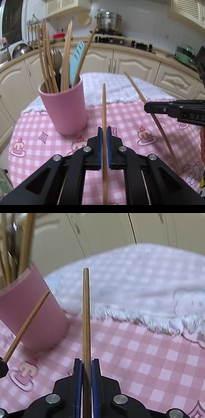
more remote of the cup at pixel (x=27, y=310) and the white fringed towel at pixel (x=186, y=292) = white fringed towel
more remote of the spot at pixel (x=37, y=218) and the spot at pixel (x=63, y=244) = spot at pixel (x=63, y=244)
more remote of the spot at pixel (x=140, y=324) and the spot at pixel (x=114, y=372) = spot at pixel (x=140, y=324)
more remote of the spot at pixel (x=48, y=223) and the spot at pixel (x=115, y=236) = spot at pixel (x=115, y=236)
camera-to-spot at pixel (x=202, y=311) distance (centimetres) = 20.1
